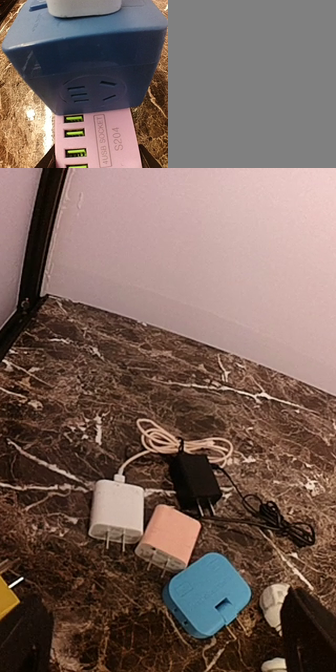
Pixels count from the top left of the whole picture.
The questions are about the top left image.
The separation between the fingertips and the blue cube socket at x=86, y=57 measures 7.0 centimeters.
